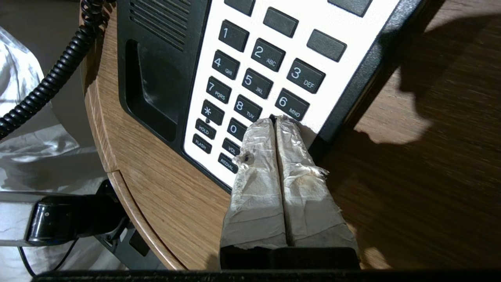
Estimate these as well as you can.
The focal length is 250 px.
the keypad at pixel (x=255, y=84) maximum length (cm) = 1.5
